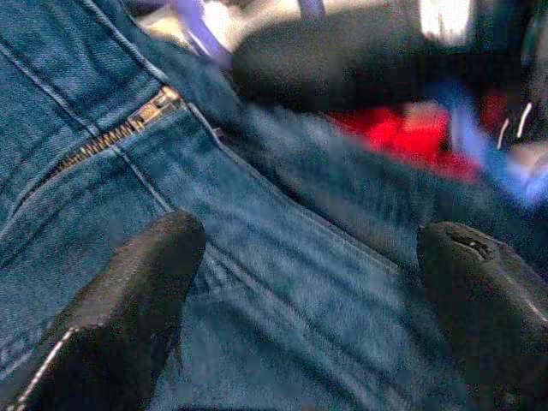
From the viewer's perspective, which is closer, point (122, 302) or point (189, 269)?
point (122, 302)

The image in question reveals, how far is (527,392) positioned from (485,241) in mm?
30

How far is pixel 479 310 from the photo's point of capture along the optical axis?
7.0cm

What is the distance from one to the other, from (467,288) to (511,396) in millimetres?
20

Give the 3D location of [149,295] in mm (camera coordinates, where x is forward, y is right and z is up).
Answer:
(67, -24, -17)

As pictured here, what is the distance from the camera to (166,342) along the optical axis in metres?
0.071

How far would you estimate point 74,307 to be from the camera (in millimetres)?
60

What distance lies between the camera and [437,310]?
0.090 m

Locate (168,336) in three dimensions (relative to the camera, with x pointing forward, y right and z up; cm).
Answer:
(7.2, -2.2, -2.7)

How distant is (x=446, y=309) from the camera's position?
84 millimetres

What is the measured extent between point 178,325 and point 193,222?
1.04 inches

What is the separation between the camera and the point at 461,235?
3.20 inches

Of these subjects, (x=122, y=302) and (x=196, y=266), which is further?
(x=196, y=266)

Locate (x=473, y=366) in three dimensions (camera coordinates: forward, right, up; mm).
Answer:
(72, 41, -33)

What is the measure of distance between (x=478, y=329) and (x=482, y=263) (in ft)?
0.045

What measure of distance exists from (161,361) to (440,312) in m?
0.067

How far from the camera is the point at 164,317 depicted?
72 mm

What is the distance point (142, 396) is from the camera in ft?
0.212

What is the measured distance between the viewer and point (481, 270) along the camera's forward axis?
69 millimetres

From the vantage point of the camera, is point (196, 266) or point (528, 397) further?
point (196, 266)
